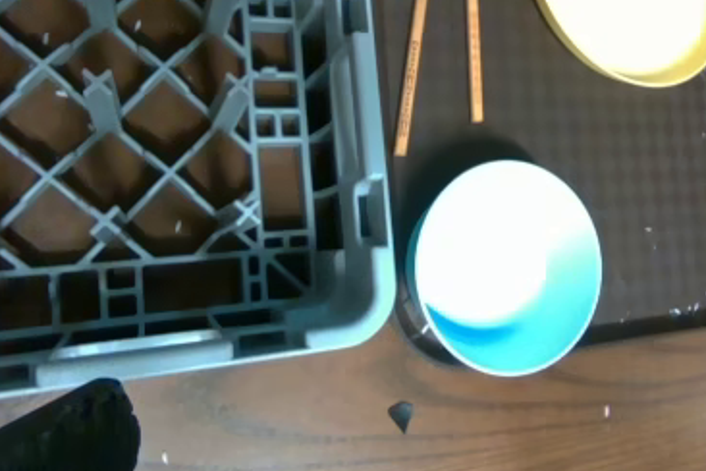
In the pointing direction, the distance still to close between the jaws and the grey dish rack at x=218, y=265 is 0.206 metres.
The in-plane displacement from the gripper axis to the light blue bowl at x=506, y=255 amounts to 0.050 metres right and 0.137 metres down.
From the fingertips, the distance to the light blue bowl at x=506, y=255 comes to 0.307 metres.
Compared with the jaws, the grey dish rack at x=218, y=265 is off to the left.
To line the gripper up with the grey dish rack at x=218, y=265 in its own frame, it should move 0.108 metres left and 0.104 metres down.
